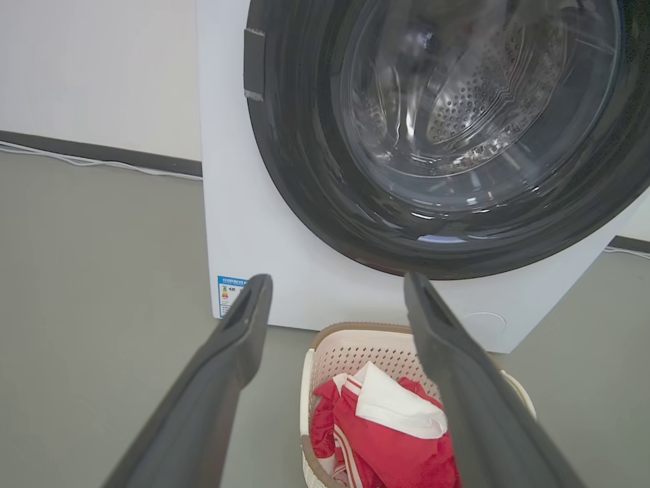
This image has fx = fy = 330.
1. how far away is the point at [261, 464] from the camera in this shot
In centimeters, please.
44.6 cm
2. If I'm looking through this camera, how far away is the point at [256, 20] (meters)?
0.287 m
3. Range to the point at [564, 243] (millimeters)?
408 mm
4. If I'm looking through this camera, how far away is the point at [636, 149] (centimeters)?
33.1 cm
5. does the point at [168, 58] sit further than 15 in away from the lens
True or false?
True
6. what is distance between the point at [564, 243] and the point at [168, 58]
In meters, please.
0.956 m
